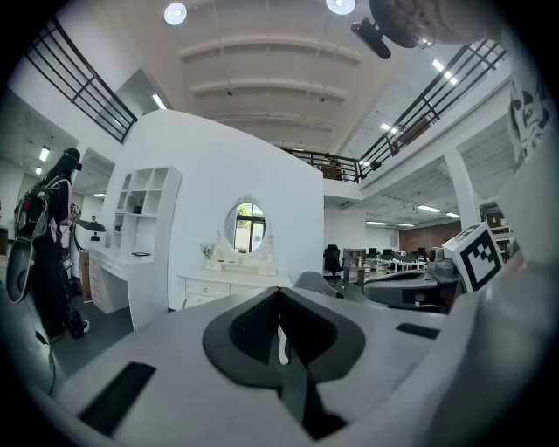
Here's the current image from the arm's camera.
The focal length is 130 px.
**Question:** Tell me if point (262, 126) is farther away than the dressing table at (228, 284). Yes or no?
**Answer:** Yes.

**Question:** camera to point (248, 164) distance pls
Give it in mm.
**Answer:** Approximately 1574 millimeters.

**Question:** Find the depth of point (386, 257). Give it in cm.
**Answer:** Approximately 487.6 centimeters.

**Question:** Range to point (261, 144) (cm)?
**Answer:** Approximately 165.2 centimeters.

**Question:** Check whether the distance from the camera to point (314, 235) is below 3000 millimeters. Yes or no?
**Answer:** Yes.

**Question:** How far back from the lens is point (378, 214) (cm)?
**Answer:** Approximately 456.2 centimeters.

